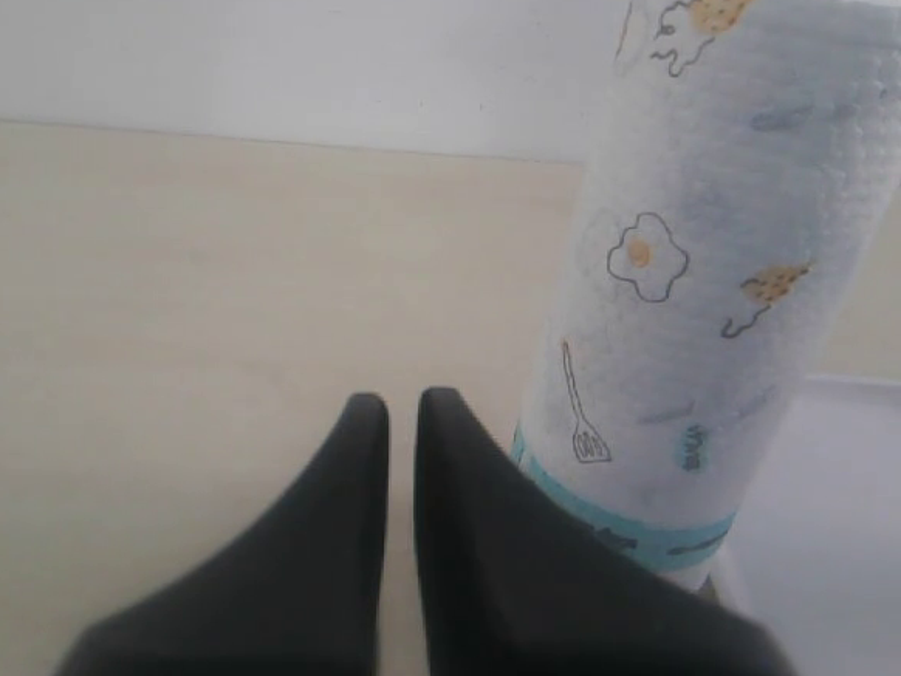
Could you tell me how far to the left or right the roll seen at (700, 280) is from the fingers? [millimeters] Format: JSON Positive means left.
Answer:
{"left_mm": -77}
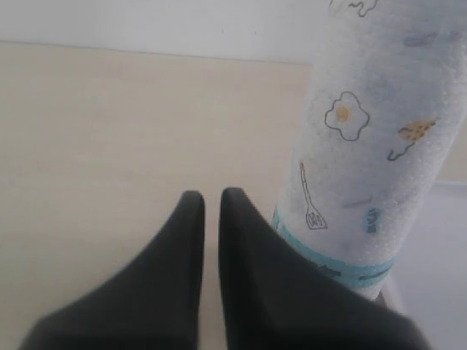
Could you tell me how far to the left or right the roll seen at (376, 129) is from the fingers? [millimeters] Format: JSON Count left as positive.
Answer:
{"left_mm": -77}
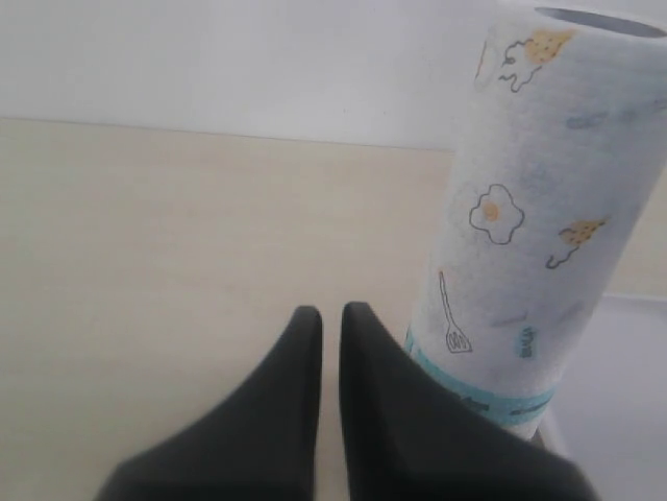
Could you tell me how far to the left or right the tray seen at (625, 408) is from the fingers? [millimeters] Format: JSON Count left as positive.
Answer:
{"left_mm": -192}
